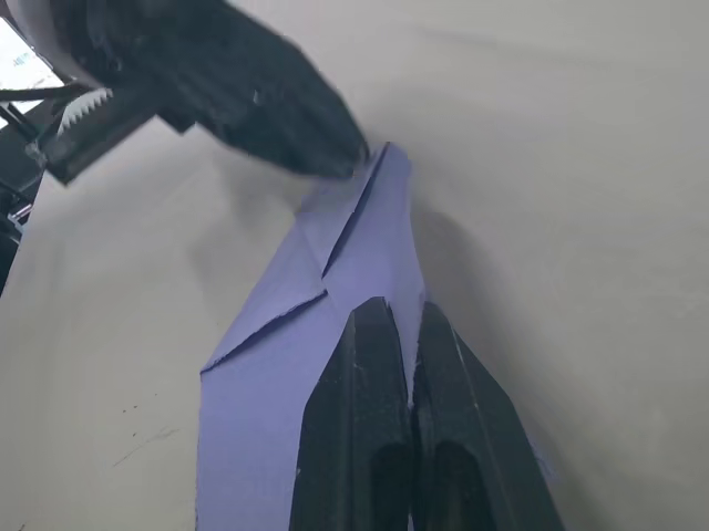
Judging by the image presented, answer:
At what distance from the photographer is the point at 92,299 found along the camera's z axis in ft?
0.653

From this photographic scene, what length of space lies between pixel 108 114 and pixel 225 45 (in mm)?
43

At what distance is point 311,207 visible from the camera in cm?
15.2

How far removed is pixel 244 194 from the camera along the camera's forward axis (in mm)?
203

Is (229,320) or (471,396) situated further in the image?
(229,320)

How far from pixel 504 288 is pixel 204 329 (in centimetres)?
10.0

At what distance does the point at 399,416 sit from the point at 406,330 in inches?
0.76

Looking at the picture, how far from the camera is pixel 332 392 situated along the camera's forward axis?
6.6 cm

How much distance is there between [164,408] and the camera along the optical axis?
13.5cm

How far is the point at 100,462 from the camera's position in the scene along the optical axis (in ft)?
0.434

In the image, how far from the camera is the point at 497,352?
0.105 m

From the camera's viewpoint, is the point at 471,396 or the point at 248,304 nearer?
the point at 471,396

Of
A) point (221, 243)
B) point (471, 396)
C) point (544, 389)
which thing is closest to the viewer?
point (471, 396)

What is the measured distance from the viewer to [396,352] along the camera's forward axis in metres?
0.071

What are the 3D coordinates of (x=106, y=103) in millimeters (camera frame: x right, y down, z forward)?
(-77, -49, 133)

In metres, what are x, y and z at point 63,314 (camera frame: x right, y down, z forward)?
(-0.136, 0.025, 0.201)

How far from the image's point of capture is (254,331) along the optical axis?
131 millimetres

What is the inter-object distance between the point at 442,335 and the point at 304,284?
0.064 m

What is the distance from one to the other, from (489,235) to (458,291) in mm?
22

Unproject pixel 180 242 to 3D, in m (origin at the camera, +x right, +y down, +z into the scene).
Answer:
(-0.081, -0.009, 0.200)

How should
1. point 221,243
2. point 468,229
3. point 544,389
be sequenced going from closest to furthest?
point 544,389
point 468,229
point 221,243
